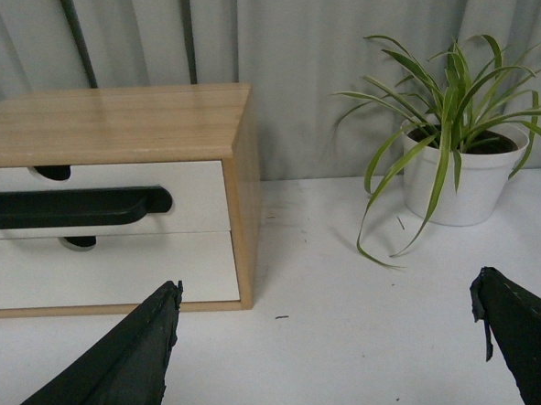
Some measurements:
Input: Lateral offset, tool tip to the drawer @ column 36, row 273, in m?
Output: Left: 0.282 meters.
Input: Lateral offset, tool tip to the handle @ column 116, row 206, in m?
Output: Left: 0.159 meters.
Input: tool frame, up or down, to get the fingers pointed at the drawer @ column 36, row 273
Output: Down.
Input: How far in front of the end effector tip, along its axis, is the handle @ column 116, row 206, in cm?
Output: 20.5 centimeters.
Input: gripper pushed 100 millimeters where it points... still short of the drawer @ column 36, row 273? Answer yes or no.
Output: Yes.
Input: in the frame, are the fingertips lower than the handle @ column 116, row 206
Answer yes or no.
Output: Yes.
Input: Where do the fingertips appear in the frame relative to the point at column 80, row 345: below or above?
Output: Above.
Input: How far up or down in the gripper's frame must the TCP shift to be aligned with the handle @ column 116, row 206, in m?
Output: Down: 0.098 meters.
